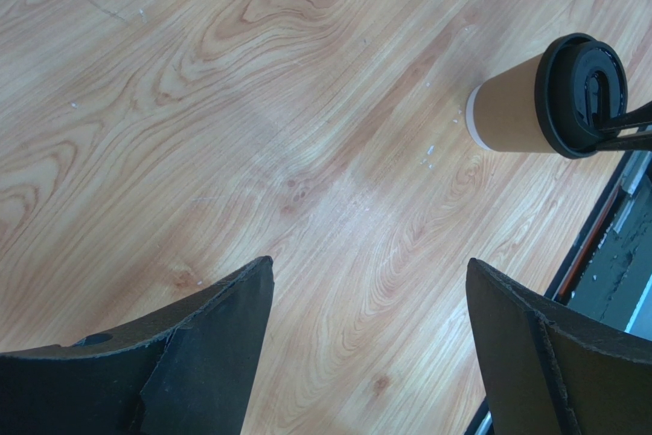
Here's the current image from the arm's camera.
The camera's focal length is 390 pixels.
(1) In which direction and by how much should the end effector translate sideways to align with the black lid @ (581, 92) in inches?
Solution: right by 5.6
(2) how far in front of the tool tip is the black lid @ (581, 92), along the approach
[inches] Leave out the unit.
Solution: 6.1
